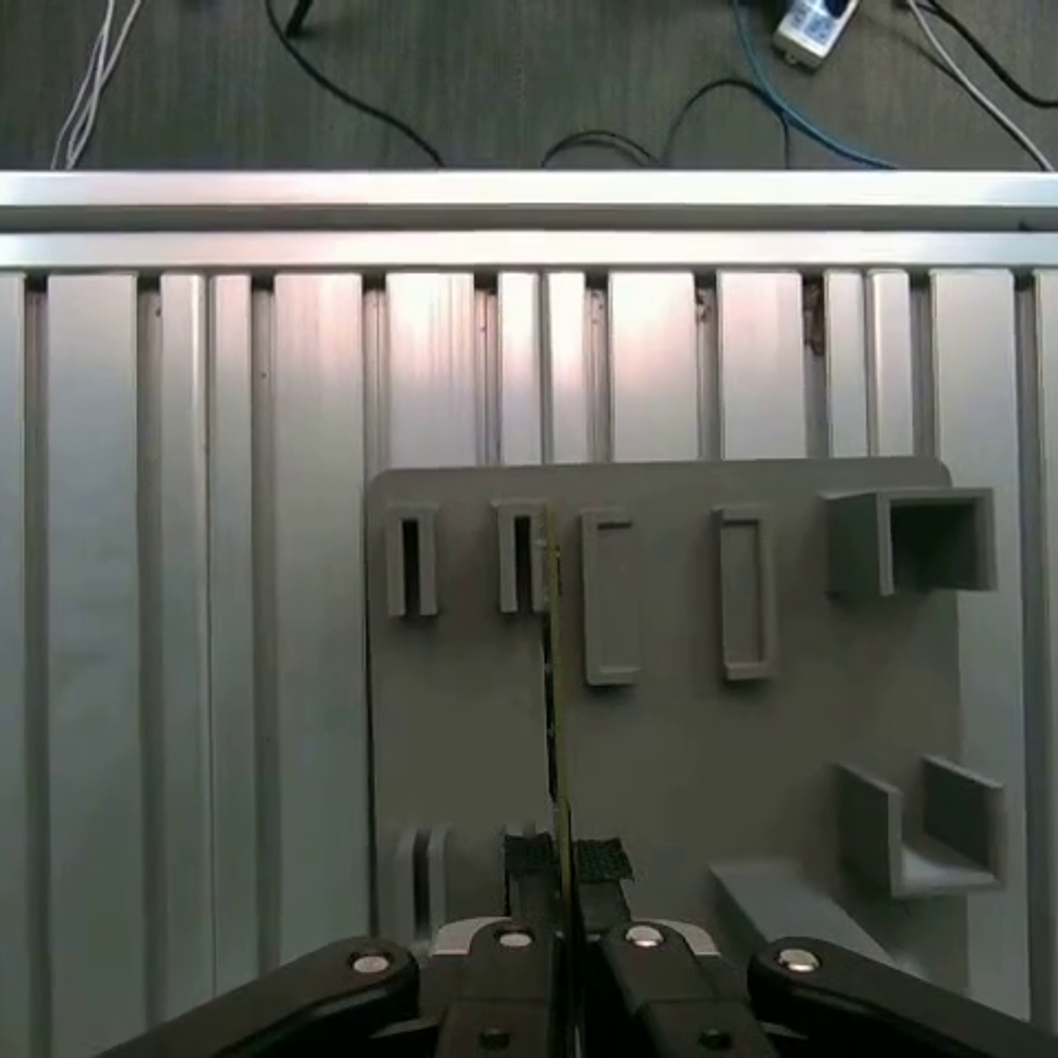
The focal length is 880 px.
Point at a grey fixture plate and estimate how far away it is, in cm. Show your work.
Location: (686, 796)
Endpoints: (372, 731), (956, 719)
Span in pixels = sqrt((956 - 372)^2 + (731 - 719)^2) = 584 px
True span ≈ 20.6 cm
Depth = focal length * true span / span in pixels = 880 * 20.6 / 584 = 31.0 cm
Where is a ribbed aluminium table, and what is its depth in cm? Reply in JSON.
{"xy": [93, 664], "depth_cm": 30.3}
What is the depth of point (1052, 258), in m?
0.319
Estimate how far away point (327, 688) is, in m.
0.306
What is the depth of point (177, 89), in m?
1.140
